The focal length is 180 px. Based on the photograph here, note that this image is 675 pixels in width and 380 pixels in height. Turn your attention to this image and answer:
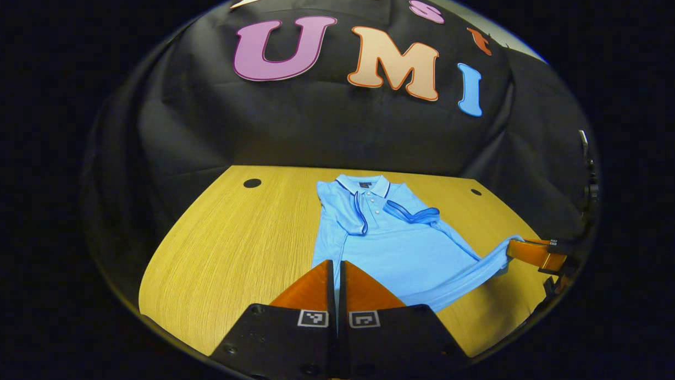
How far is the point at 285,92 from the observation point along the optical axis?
16.98 inches

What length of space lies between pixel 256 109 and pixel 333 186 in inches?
14.20

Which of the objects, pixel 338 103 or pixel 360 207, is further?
pixel 338 103

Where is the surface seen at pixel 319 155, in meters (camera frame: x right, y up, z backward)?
(-0.058, 0.126, -0.559)

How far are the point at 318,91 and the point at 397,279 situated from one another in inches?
21.77

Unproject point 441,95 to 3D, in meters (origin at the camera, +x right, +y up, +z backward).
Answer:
(0.365, 0.381, -0.456)

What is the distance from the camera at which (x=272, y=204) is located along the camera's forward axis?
38.1 centimetres

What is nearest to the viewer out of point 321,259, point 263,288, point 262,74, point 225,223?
point 263,288

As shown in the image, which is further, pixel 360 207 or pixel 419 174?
pixel 419 174

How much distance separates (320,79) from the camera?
0.420m

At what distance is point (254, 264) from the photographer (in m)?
0.234

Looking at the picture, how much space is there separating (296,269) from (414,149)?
558 millimetres

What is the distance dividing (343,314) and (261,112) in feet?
1.869

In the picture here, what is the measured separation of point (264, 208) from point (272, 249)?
0.425ft

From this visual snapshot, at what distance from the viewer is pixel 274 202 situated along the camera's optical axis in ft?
1.279

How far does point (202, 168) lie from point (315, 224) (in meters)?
0.499

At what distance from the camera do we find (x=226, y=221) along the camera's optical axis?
1.013 feet

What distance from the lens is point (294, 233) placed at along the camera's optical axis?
310mm

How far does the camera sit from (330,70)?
40.4cm

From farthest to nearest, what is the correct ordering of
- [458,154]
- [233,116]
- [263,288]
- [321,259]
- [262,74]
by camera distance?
1. [458,154]
2. [233,116]
3. [262,74]
4. [321,259]
5. [263,288]

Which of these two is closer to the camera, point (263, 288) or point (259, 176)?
point (263, 288)

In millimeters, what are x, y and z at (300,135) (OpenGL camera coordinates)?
(-114, 194, -515)

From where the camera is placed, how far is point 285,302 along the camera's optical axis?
0.078 meters
